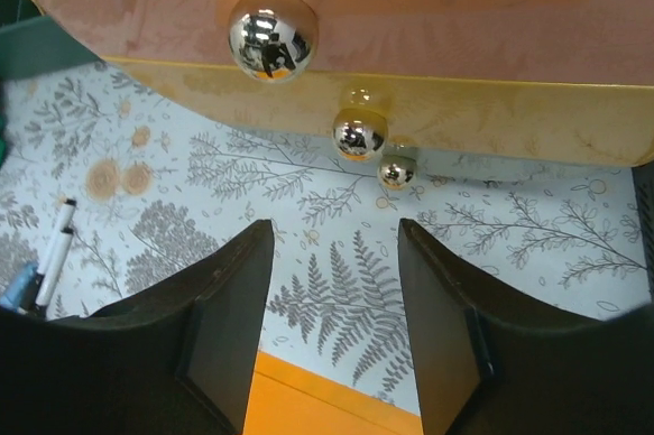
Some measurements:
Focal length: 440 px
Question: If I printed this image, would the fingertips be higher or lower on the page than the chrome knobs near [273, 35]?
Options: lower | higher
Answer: lower

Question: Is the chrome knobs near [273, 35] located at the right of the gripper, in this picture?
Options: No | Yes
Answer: No

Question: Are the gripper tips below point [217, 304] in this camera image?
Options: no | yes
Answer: no

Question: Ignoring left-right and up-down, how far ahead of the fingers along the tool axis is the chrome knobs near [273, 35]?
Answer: 0.4 in

